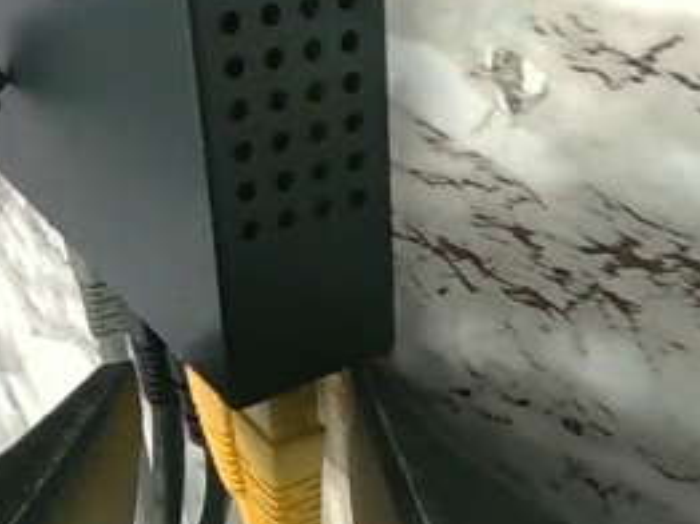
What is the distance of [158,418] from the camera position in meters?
0.19

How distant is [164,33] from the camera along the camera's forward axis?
116 millimetres

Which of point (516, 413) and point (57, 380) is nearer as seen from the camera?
point (516, 413)

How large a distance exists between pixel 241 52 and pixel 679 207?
0.161ft

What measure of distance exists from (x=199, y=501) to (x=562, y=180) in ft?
0.51

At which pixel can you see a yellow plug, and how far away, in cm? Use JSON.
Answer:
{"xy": [287, 466], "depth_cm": 15.1}

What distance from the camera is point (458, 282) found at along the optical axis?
12.7 cm

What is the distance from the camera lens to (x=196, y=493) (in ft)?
0.77

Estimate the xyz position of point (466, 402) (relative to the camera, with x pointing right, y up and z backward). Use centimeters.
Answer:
(1.4, -1.8, -13.3)

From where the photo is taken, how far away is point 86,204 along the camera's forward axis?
162mm

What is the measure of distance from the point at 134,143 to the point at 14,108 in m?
0.06

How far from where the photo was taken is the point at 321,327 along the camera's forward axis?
135mm

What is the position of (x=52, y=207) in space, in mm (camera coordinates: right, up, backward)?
(-52, 10, -180)

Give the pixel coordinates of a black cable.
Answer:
[164, 474]

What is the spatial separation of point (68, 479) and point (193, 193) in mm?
39

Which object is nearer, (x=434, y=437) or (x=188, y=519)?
(x=434, y=437)

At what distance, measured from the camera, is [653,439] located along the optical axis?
0.11 m

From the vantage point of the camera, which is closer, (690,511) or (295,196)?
(690,511)

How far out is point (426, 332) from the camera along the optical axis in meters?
0.14
